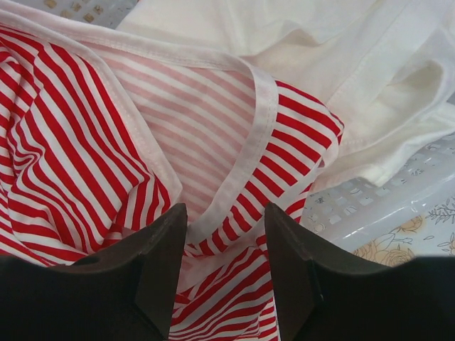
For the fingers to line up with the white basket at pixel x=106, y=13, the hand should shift 3.9 inches to the left.
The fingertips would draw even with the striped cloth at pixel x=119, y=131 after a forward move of 1.7 inches.
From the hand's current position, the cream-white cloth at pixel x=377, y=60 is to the right.
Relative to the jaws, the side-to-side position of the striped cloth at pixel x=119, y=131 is 2.5 inches to the left.
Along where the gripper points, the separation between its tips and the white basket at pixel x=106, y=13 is 6.6 inches.
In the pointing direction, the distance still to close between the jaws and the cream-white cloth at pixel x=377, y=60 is 3.2 inches.
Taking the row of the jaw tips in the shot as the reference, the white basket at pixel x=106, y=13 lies above it.
